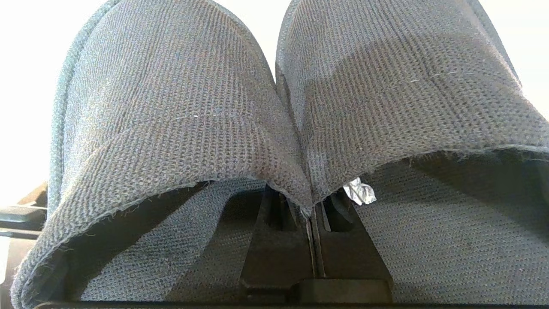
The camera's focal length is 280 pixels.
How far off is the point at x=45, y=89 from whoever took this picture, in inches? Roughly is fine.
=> approximately 19 in
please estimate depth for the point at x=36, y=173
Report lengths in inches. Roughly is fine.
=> approximately 20 in
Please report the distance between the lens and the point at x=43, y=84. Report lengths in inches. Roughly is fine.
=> approximately 19 in
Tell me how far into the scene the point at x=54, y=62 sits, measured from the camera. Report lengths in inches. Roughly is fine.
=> approximately 19 in
